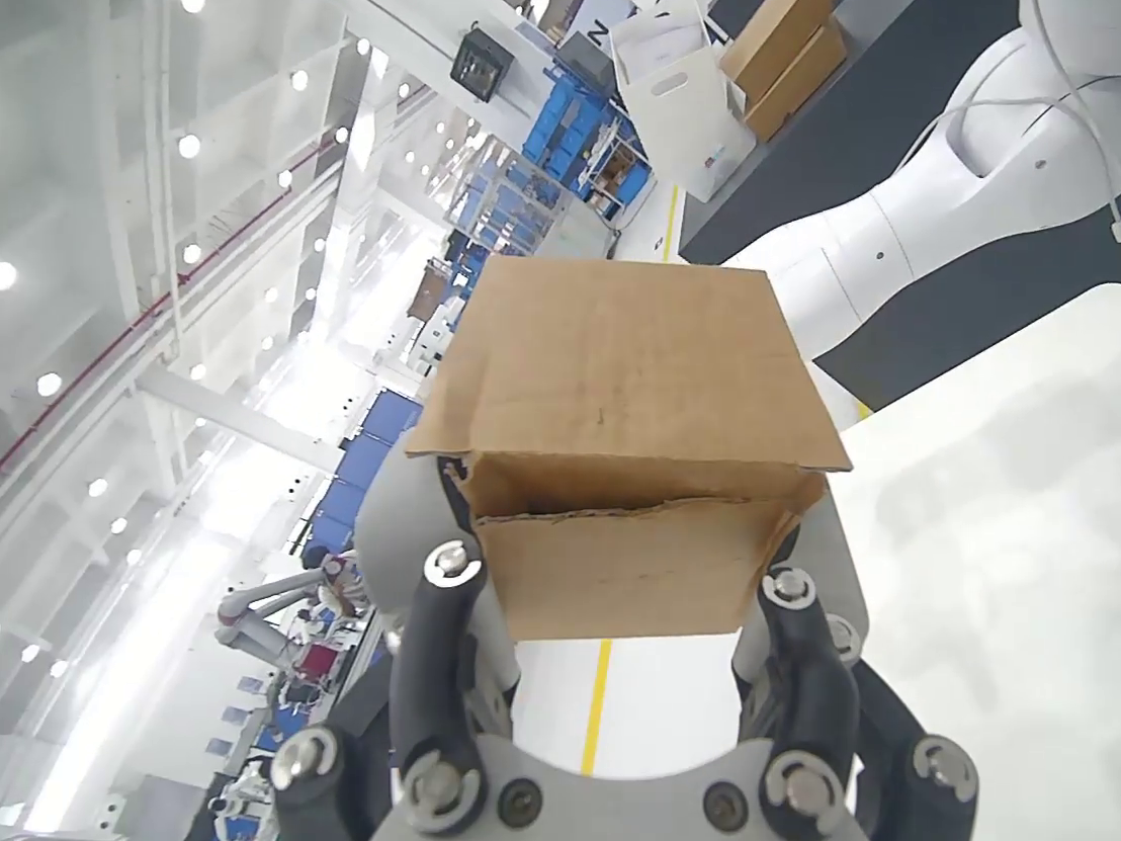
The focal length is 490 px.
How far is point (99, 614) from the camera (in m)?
5.889
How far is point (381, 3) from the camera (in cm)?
510.6
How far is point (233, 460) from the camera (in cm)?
699.4
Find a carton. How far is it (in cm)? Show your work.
Location: (620, 383)
Opposite edges: (405, 453), (839, 437)
Apparent span = sqrt((839 - 405)**2 + (453 - 437)**2) = 434 px
Real span ~ 8.7 cm
Distance = focal length * real span / apparent span = 490 * 8.7 / 434 = 9.8 cm
